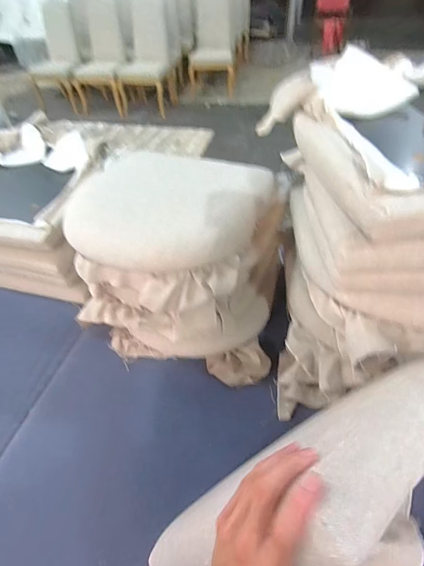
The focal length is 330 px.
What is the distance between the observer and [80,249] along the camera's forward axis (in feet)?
2.375

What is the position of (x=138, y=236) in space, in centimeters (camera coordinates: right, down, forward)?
(-14.2, -8.9, 64.9)

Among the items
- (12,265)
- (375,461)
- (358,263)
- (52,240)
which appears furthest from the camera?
(12,265)

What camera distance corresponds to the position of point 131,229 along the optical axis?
2.162 ft

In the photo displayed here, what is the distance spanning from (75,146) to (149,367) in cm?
74.0

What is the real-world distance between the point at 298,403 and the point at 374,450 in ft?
1.747

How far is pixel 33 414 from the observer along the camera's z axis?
808 millimetres

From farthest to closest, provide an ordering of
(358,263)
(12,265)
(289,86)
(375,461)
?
(12,265)
(289,86)
(358,263)
(375,461)

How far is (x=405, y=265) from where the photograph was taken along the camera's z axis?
1.518ft

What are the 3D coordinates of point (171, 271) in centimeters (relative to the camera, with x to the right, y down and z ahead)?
(-8.0, -2.2, 65.8)

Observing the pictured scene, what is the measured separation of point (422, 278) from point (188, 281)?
0.399m

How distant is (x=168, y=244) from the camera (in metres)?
0.640

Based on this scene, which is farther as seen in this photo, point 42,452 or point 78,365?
point 78,365

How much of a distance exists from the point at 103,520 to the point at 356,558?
1.985 ft

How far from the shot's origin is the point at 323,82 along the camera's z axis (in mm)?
583

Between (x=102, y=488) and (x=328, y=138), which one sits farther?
(x=102, y=488)

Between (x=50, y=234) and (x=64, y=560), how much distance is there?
693mm

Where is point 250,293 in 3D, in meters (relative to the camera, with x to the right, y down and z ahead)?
(0.098, 0.028, 0.855)

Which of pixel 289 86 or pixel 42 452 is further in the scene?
pixel 42 452

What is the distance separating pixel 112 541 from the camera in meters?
0.622

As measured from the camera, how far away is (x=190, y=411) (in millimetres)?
788

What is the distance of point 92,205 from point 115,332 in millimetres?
353

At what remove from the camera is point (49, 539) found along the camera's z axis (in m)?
0.644
